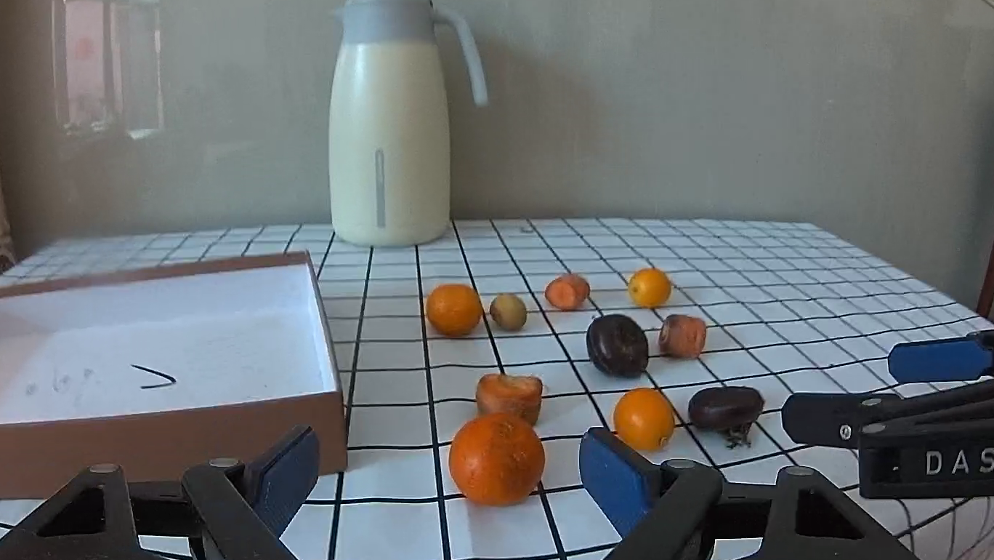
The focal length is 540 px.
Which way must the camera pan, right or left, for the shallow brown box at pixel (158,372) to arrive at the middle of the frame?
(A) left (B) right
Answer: (A) left
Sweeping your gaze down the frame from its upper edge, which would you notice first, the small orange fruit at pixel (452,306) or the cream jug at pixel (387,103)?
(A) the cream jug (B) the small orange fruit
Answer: (A) the cream jug
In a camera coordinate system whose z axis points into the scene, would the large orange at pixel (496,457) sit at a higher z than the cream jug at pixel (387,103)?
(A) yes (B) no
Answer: (B) no
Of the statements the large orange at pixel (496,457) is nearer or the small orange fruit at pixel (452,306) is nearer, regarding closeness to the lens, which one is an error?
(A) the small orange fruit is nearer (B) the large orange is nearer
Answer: (A) the small orange fruit is nearer
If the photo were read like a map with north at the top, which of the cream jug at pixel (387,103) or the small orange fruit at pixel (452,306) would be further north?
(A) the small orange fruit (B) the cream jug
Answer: (B) the cream jug
